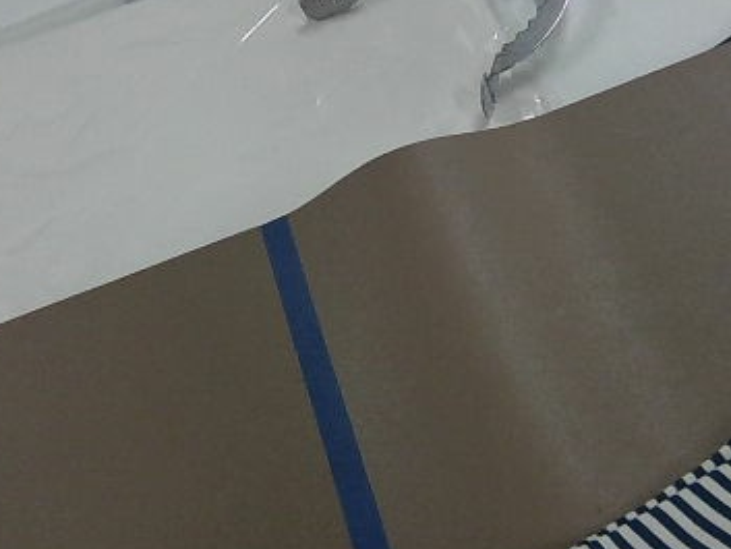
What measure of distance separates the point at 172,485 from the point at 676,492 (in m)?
0.146

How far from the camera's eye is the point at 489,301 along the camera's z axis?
301 millimetres

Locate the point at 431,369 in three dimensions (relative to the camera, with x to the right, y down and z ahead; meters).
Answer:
(0.020, 0.029, 0.294)

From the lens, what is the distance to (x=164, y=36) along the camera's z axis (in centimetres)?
55.4

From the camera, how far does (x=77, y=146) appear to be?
1.705ft

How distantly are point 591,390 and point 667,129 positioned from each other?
0.097 meters

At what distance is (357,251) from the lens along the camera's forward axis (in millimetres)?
320

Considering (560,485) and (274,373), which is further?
(274,373)

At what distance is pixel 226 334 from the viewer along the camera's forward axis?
0.318m

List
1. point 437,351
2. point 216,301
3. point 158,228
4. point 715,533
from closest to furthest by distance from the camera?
1. point 715,533
2. point 437,351
3. point 216,301
4. point 158,228

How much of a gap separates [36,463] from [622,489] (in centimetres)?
18.1

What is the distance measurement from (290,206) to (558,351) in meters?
0.213

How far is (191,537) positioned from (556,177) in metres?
0.161

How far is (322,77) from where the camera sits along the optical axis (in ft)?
1.671

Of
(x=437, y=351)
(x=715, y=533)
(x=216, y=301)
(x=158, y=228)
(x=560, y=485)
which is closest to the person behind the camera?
(x=715, y=533)

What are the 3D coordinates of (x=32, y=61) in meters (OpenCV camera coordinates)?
(-0.195, -0.125, 0.567)

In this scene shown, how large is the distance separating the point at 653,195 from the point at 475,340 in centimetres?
7.6

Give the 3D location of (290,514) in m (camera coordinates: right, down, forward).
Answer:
(-0.021, 0.069, 0.282)

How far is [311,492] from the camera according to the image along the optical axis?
11.18 inches

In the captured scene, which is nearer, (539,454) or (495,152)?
(539,454)

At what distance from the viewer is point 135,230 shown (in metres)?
0.481

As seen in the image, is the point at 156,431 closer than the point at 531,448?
No

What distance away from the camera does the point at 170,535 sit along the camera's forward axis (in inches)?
11.33
